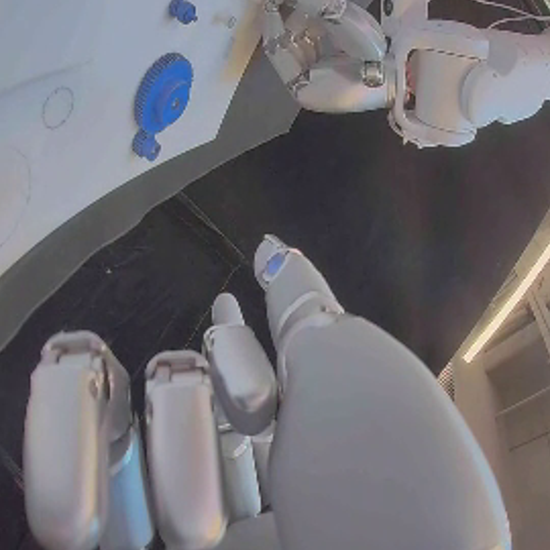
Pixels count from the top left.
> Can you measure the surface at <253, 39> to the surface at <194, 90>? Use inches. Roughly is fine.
I'd say 4 in.
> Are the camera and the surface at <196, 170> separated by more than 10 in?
yes
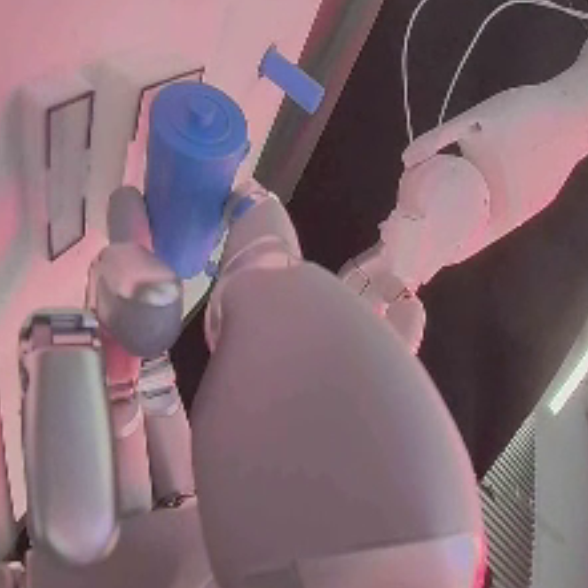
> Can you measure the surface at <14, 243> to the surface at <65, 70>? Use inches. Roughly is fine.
I'd say 2 in.
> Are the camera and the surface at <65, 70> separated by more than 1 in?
yes
